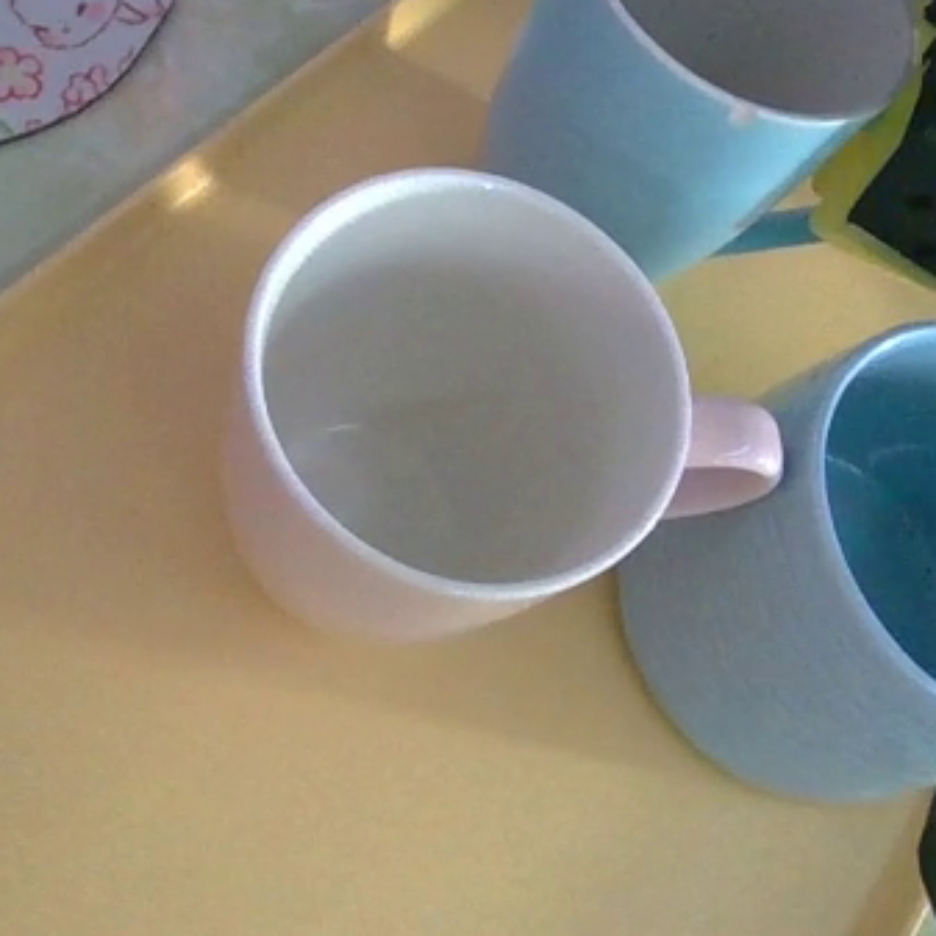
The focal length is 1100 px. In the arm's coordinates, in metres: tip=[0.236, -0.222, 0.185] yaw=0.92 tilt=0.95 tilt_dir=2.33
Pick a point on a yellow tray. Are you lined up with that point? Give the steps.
Yellow tray: at (48, 762)
Spot straight below the gripper: (228, 829)
Offset right in the picture: about -0.041 m
Offset up in the picture: about 0.013 m
Picture right, in the arm's axes = (cos(yaw), sin(yaw)) = (cos(0.92), sin(0.92)) = (0.606, 0.796)
Picture up, in the arm's axes = (-sin(yaw), cos(yaw)) = (-0.796, 0.606)
Move = offset right * picture right + offset up * picture up = -0.041 * (0.606, 0.796) + 0.013 * (-0.796, 0.606) = (-0.035, -0.025) m
Target = tip + move = (0.236, -0.222) + (-0.035, -0.025) = (0.201, -0.247) m
Length of the move = sqrt((-0.035)^2 + (-0.025)^2) = 0.043 m
Lined up (within 0.02 m)? 0.043 >= 0.02, so no
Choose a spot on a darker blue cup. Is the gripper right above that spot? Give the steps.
Darker blue cup: at (934, 567)
Spot straight below the gripper: (228, 829)
Offset right in the picture: about 0.192 m
Offset up in the picture: about 0.072 m
Picture right, in the arm's axes = (cos(yaw), sin(yaw)) = (cos(0.92), sin(0.92)) = (0.606, 0.796)
Picture up, in the arm's axes = (-sin(yaw), cos(yaw)) = (-0.796, 0.606)
Move = offset right * picture right + offset up * picture up = 0.192 * (0.606, 0.796) + 0.072 * (-0.796, 0.606) = (0.059, 0.196) m
Target = tip + move = (0.236, -0.222) + (0.059, 0.196) = (0.295, -0.026) m
Length of the move = sqrt(0.059^2 + 0.196^2) = 0.205 m
Lined up (within 0.02 m)? 0.205 >= 0.02, so no
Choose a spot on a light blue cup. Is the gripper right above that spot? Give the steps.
Light blue cup: at (670, 95)
Spot straight below the gripper: (228, 829)
Offset right in the picture: about 0.073 m
Offset up in the picture: about 0.137 m
Picture right, in the arm's axes = (cos(yaw), sin(yaw)) = (cos(0.92), sin(0.92)) = (0.606, 0.796)
Picture up, in the arm's axes = (-sin(yaw), cos(yaw)) = (-0.796, 0.606)
Move = offset right * picture right + offset up * picture up = 0.073 * (0.606, 0.796) + 0.137 * (-0.796, 0.606) = (-0.065, 0.141) m
Target = tip + move = (0.236, -0.222) + (-0.065, 0.141) = (0.171, -0.081) m
Length of the move = sqrt((-0.065)^2 + 0.141^2) = 0.155 m
Lined up (within 0.02 m)? 0.155 >= 0.02, so no
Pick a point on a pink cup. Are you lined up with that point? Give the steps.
Pink cup: at (448, 401)
Spot straight below the gripper: (228, 829)
Offset right in the picture: about 0.044 m
Offset up in the picture: about 0.096 m
Picture right, in the arm's axes = (cos(yaw), sin(yaw)) = (cos(0.92), sin(0.92)) = (0.606, 0.796)
Picture up, in the arm's axes = (-sin(yaw), cos(yaw)) = (-0.796, 0.606)
Move = offset right * picture right + offset up * picture up = 0.044 * (0.606, 0.796) + 0.096 * (-0.796, 0.606) = (-0.050, 0.093) m
Target = tip + move = (0.236, -0.222) + (-0.050, 0.093) = (0.186, -0.129) m
Length of the move = sqrt((-0.050)^2 + 0.093^2) = 0.106 m
Lined up (within 0.02 m)? 0.106 >= 0.02, so no
